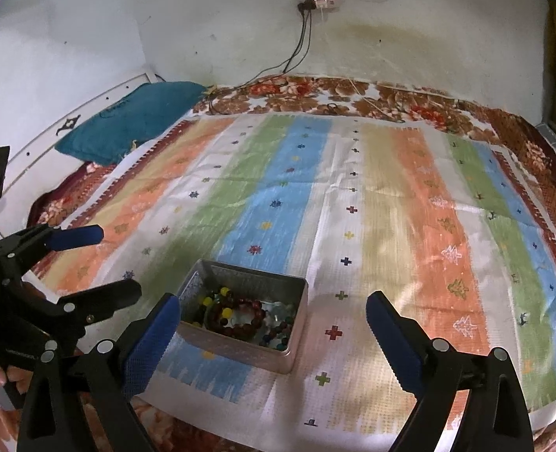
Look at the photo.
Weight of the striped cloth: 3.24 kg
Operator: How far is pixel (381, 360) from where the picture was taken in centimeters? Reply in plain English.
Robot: The estimated depth of pixel (381, 360) from the camera is 22.6 cm.
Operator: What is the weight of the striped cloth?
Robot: The striped cloth weighs 3.24 kg.
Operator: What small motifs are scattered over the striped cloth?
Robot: Small leaf or flower shapes
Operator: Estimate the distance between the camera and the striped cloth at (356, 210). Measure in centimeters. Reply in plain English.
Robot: Measured from the camera, the striped cloth at (356, 210) is 41.1 cm away.
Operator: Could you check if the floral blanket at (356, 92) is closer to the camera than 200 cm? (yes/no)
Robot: Yes
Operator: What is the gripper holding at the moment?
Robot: Nothing
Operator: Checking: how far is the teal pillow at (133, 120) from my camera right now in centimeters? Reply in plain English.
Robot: The distance between the lens and the teal pillow at (133, 120) is 73.8 cm.
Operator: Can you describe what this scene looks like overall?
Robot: A bed or similar flat surface is covered with a pastel striped cloth, and an open grey container of beaded items sits on it. A teal pillow lies at the back left, near a pale wall with dark cables hanging down. Black gripper parts reach in from the left and the bottom of the view.
